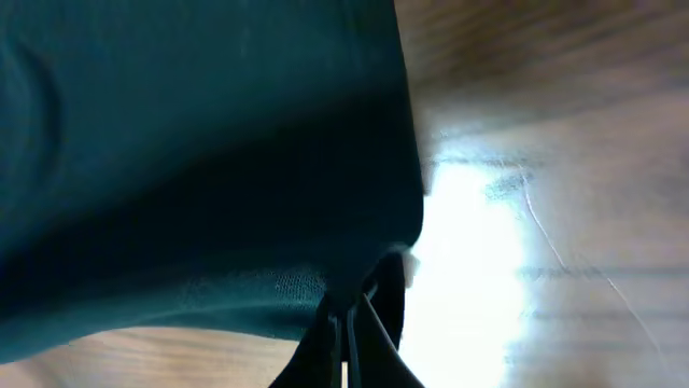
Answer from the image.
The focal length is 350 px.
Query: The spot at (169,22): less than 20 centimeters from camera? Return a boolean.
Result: True
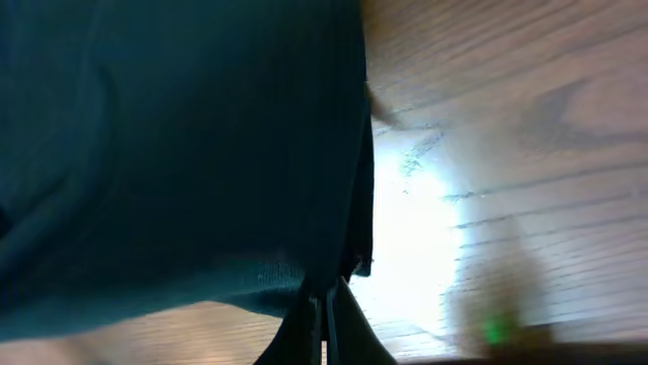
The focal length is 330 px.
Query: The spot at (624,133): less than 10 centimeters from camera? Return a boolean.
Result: False
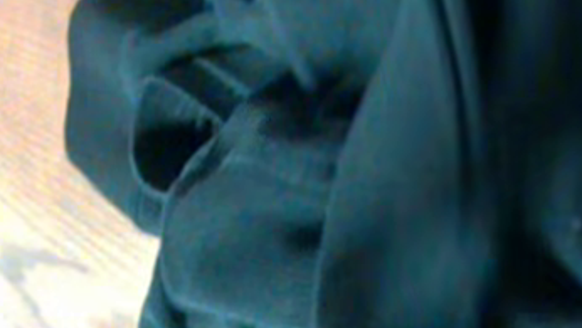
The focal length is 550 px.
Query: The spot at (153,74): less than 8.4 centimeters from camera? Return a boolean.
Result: False
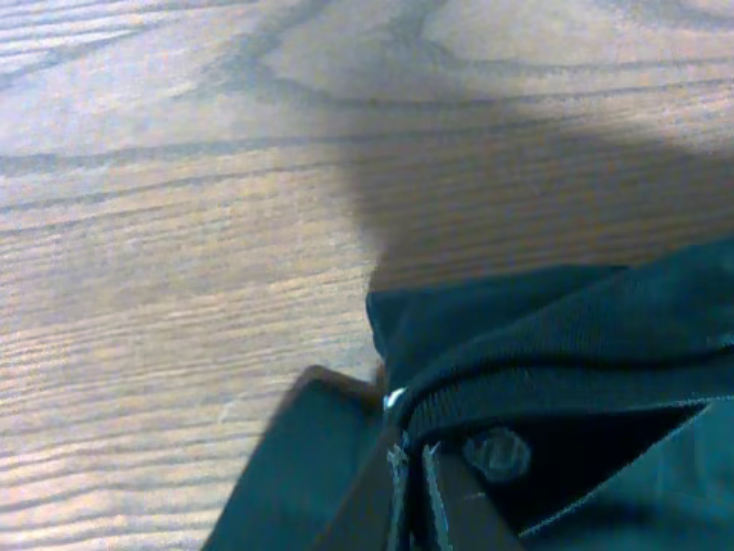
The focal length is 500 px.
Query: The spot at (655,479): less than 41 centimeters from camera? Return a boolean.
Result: True
